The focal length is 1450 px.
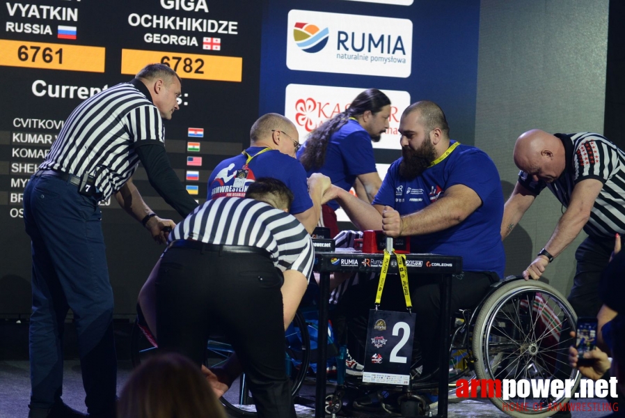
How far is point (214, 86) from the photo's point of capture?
9.05 metres

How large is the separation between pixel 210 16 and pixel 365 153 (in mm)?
1433

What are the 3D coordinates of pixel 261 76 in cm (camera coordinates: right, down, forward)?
(-33, -85, 925)

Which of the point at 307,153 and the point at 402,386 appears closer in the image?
the point at 402,386

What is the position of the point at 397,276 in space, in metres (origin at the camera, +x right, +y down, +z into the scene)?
(0.36, 0.29, 6.26)

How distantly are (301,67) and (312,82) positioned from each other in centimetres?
13

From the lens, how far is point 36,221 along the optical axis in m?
5.78

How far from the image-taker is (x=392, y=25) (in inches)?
380

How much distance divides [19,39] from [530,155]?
3258mm

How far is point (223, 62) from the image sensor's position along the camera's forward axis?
905 cm

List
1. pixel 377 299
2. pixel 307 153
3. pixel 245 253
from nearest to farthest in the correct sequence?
pixel 245 253 < pixel 377 299 < pixel 307 153

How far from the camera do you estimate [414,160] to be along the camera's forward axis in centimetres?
662

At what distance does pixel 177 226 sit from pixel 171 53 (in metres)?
4.43

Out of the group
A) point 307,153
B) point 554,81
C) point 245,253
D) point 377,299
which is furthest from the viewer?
point 554,81

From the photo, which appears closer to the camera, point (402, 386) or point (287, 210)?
point (287, 210)

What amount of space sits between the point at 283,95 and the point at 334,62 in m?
0.43

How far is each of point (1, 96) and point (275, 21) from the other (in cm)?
188

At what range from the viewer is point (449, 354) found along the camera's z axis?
584 centimetres

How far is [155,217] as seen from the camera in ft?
21.6

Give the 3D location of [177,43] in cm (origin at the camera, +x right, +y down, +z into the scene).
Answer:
(-82, -101, 888)

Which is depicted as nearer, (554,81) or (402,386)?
(402,386)

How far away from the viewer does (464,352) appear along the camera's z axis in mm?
6375

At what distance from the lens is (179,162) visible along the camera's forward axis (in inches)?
354
